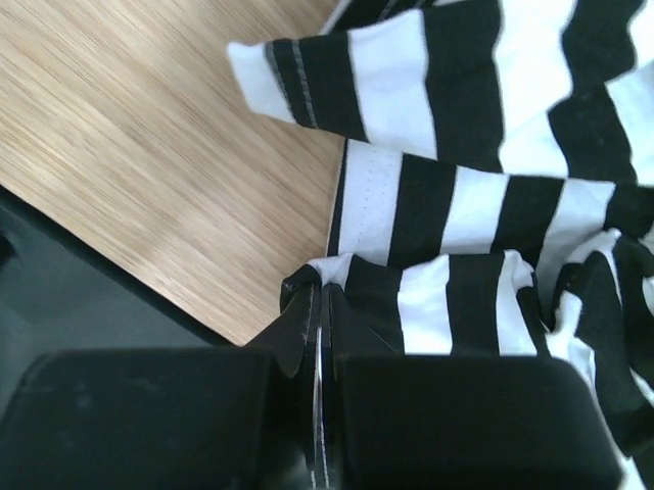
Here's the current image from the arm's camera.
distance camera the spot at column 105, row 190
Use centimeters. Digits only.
13.6
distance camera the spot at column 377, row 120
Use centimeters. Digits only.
11.8
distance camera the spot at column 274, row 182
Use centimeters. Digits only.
13.6
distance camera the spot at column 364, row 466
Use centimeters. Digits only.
3.0
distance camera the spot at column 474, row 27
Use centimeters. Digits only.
10.6
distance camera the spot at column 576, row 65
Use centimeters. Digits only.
11.2
